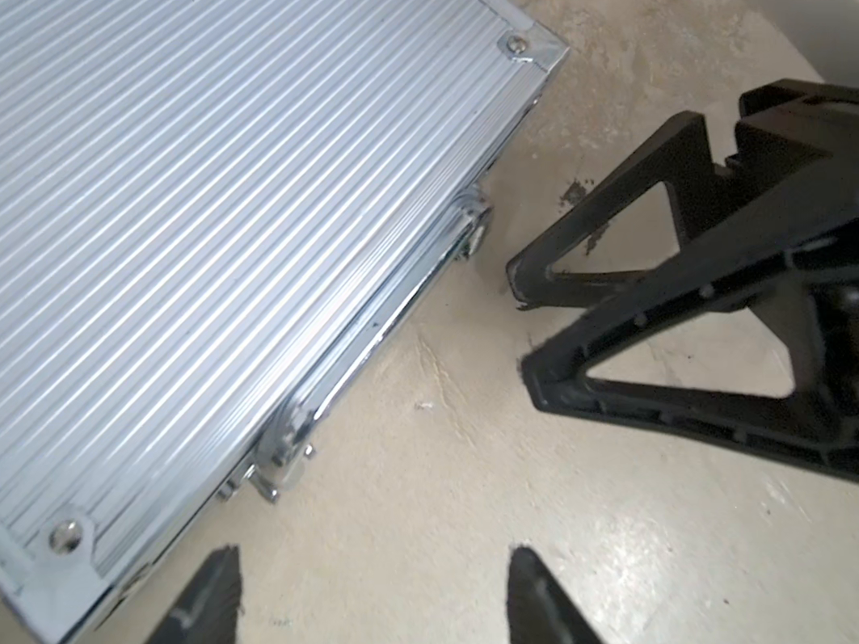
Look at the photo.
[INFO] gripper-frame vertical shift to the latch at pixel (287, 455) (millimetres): 22 down
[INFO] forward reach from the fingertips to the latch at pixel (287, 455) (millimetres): 48
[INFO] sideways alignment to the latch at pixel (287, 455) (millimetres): 25 to the left
